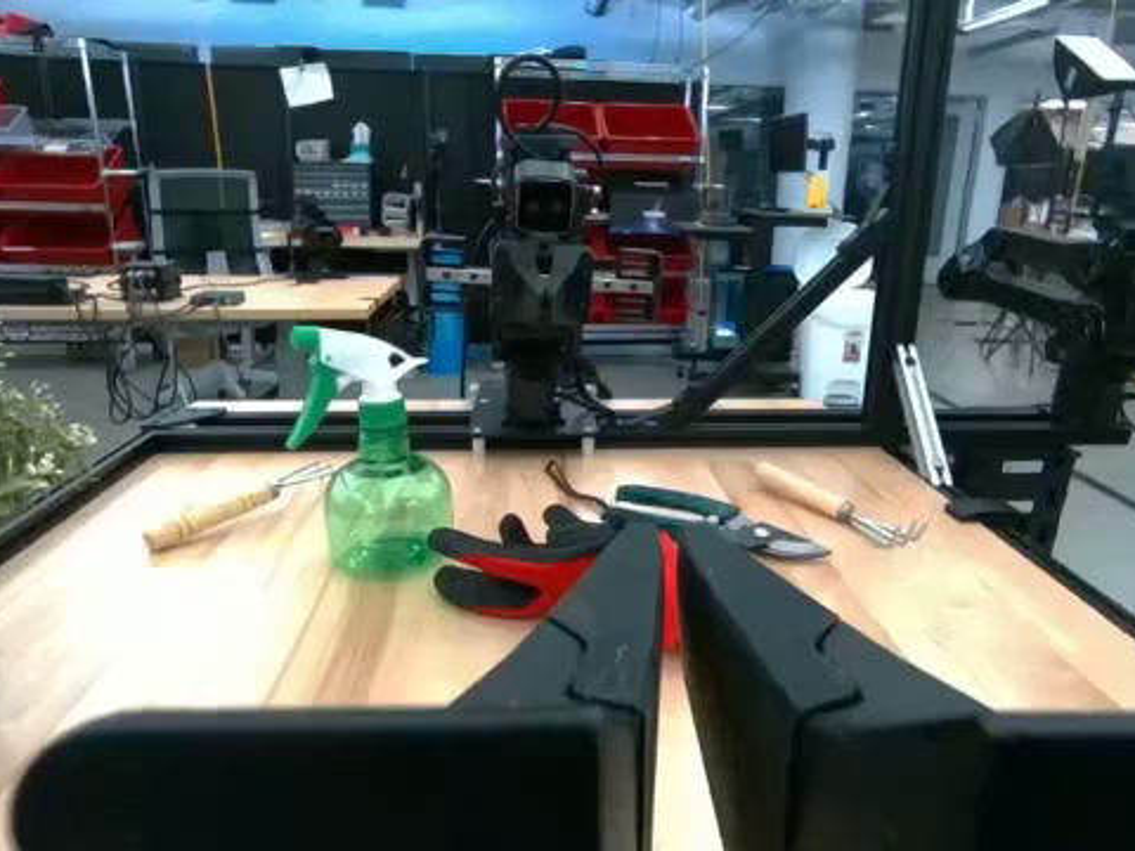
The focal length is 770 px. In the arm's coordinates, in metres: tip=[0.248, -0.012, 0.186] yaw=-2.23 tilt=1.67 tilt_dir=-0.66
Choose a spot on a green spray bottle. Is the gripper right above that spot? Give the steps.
Green spray bottle: at (388, 504)
Going straight down, the gripper lands: below the picture
Offset right in the picture ≈ -0.146 m
Offset up in the picture ≈ 0.371 m
Picture right, in the arm's axes = (cos(yaw), sin(yaw)) = (cos(-2.23), sin(-2.23)) = (-0.612, -0.790)
Picture up, in the arm's axes = (-sin(yaw), cos(yaw)) = (0.790, -0.612)
Move = offset right × picture right + offset up × picture up = -0.146 × (-0.612, -0.790) + 0.371 × (0.790, -0.612) = (0.382, -0.112) m
Goal = tip + move = (0.248, -0.012) + (0.382, -0.112) = (0.630, -0.124) m
Distance to move = √(0.382² + (-0.112)²) = 0.398 m
Lined up (within 0.02 m)? 0.398 ≥ 0.02, so no
